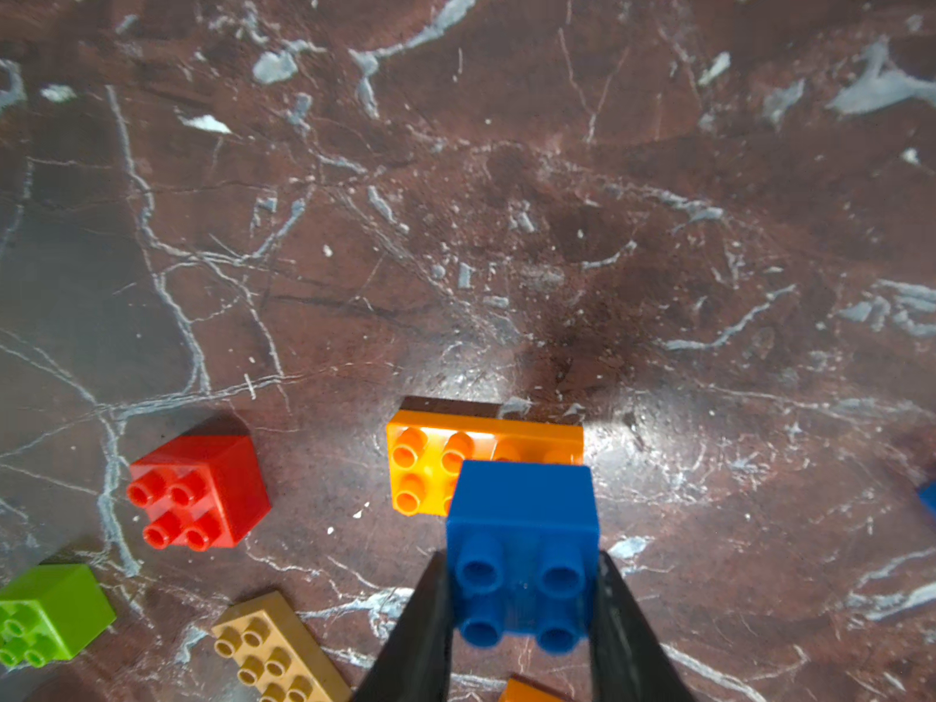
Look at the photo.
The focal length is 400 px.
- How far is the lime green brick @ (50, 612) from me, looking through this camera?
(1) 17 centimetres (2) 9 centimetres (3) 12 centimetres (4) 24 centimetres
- (1)
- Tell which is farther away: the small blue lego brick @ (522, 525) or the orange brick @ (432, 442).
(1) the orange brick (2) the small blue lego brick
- (1)
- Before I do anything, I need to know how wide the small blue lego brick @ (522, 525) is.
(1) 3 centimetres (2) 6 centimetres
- (1)
